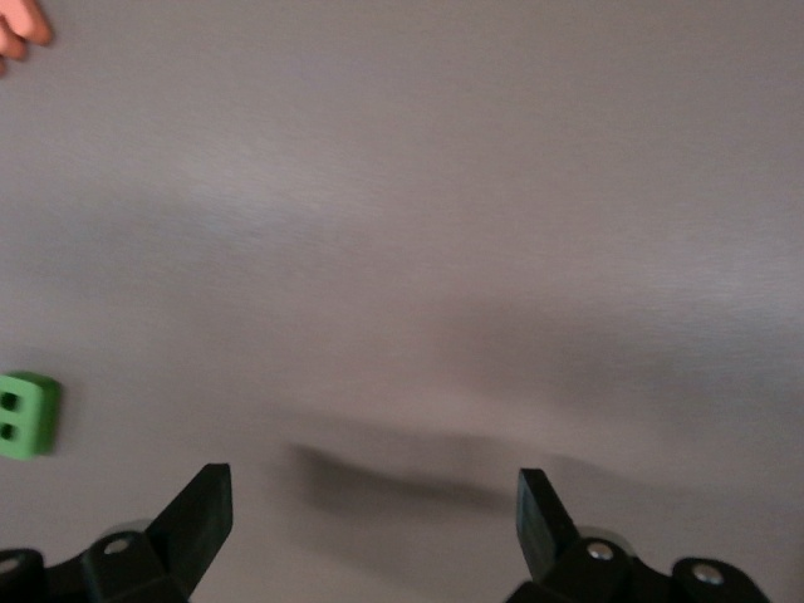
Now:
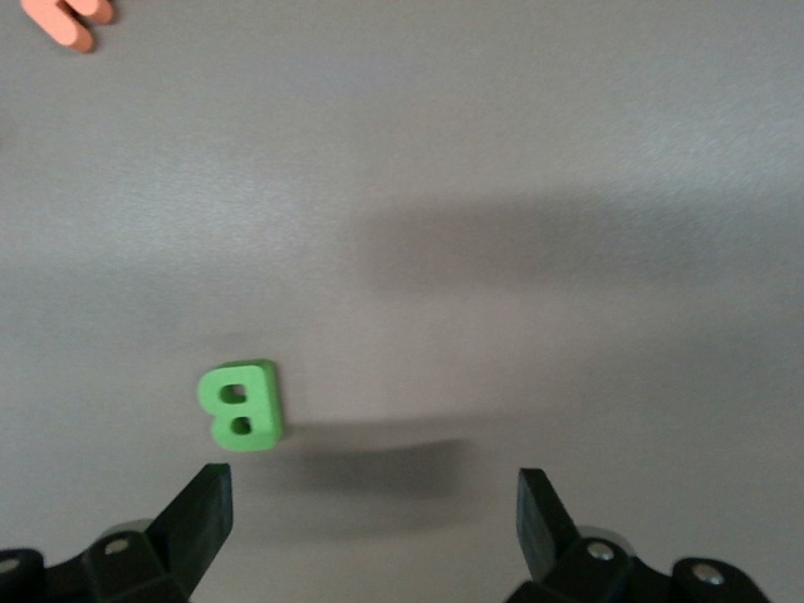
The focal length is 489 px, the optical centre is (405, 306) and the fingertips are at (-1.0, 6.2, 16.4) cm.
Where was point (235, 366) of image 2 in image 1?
[21, 378]
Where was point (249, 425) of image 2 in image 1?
[11, 433]
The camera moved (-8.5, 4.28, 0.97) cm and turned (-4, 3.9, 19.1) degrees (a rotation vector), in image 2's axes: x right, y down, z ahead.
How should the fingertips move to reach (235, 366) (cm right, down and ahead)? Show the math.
Match in image 1: (21, 378)
Lens distortion: small
With the camera's turn undone = (21, 378) rotated by (4, -3.9, -19.1) degrees = (14, 479)
Shift in x = 14 - 235 = -221 px
Pixels from centre = 14 - 405 = -391 px
Depth = (focal length * move right - pixels from centre * move ahead) / shift = (489 * (-8.5) - (-391) * 0.97) / (-221) = (-4156.5 - (-379.27)) / (-221) = -3777.23 / (-221) = 17.1 cm
Right of the camera = (x - centre x) * depth / focal length = (235 - 405) * 17.1 / 489 = -5.9 cm
Down from the camera = (y - centre y) * depth / focal length = (366 - 306) * 17.1 / 489 = 2.1 cm
From the fingertips = (right, down, depth) - fingertips = (-5.9, 2.1, 17.1) - (-1.0, 6.2, 16.4) = (-4.9, -4.1, 0.7) cm
If I closed now, would that point be between the fingertips? no
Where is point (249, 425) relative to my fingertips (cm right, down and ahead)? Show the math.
Match in image 1: (11, 433)
Lens distortion: small
With the camera's turn undone = (11, 433) rotated by (4, -3.9, -19.1) degrees = (26, 534)
Shift in x = 26 - 249 = -223 px
Pixels from centre = 26 - 405 = -379 px
Depth = (focal length * move right - pixels from centre * move ahead) / shift = (489 * (-8.5) - (-379) * 0.97) / (-223) = (-4156.5 - (-367.63)) / (-223) = -3788.87 / (-223) = 17.0 cm
Right of the camera = (x - centre x) * depth / focal length = (249 - 405) * 17.0 / 489 = -5.4 cm
Down from the camera = (y - centre y) * depth / focal length = (425 - 306) * 17.0 / 489 = 4.1 cm
From the fingertips = (right, down, depth) - fingertips = (-5.4, 4.1, 17.0) - (-1.0, 6.2, 16.4) = (-4.4, -2.1, 0.6) cm
If I closed now, would that point be between the fingertips? no
